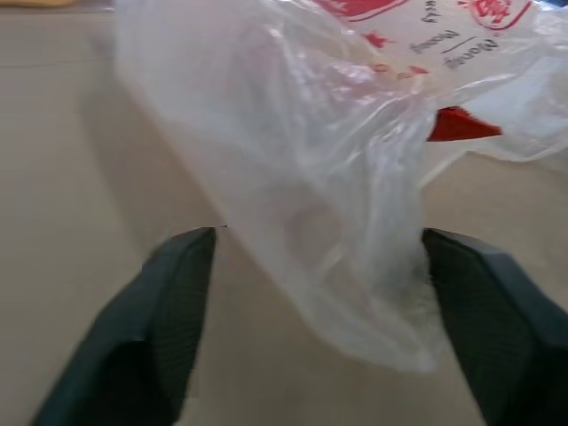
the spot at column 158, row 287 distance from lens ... 6.5 cm.
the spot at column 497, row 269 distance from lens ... 7.0 cm.
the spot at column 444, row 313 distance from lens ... 8.6 cm.
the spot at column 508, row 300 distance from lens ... 6.4 cm.
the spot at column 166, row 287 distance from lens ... 6.5 cm.
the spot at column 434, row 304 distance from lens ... 8.9 cm.
